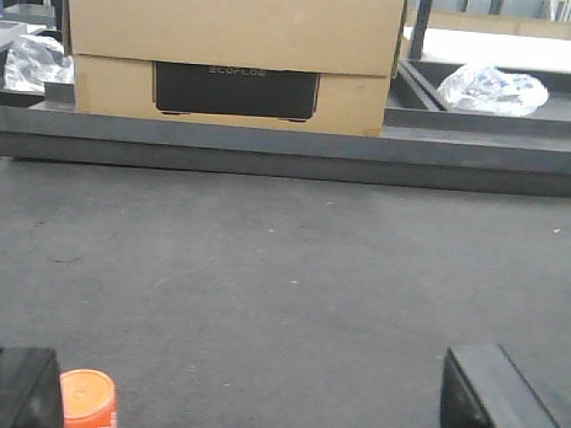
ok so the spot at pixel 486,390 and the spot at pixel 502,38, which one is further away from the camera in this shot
the spot at pixel 502,38
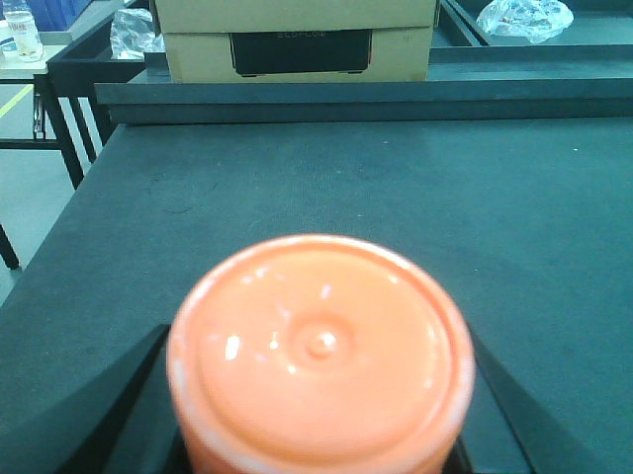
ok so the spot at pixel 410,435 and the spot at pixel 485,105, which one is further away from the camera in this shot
the spot at pixel 485,105
